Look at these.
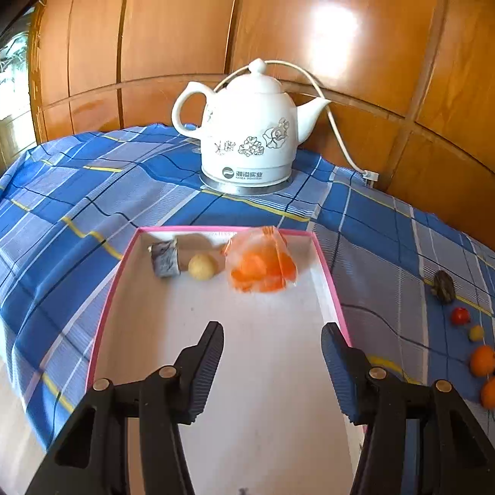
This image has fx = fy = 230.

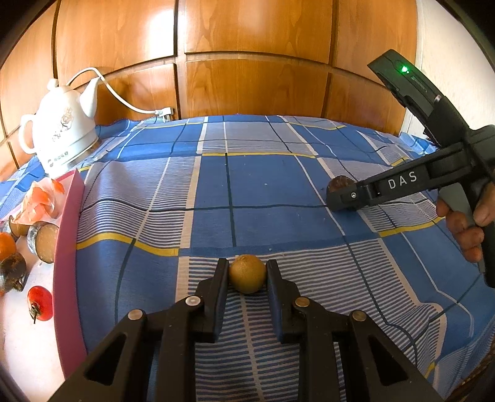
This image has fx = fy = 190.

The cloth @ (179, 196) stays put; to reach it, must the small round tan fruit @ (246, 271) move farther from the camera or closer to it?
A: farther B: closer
A
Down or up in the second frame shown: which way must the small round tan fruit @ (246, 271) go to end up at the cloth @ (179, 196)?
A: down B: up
B
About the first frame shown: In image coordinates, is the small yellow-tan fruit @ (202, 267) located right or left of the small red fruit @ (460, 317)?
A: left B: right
A
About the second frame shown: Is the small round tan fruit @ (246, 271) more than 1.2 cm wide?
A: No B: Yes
B
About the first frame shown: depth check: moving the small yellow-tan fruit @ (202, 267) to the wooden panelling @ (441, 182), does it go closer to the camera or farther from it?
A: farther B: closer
A
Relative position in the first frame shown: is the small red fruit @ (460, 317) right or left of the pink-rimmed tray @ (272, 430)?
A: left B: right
B
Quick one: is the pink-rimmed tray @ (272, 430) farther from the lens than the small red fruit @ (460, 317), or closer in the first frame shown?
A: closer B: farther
A
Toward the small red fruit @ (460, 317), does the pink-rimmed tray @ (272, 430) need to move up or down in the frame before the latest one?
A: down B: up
B
